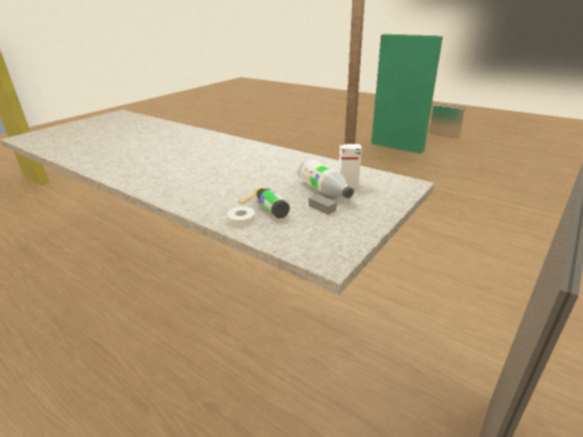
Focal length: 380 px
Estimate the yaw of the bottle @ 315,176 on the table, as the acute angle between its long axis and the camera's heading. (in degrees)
around 33 degrees
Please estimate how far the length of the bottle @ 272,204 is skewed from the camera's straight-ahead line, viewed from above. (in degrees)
around 30 degrees
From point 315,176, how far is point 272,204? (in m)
around 0.176m
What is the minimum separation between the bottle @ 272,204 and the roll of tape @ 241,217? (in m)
around 0.032m
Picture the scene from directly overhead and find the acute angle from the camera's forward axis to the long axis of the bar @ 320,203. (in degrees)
around 44 degrees
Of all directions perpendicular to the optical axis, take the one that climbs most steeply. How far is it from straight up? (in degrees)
around 30 degrees
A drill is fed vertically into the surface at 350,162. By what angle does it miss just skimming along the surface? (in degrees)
around 0 degrees
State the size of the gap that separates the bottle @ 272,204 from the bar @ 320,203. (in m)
around 0.067m
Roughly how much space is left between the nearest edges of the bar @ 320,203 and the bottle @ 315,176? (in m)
around 0.025m
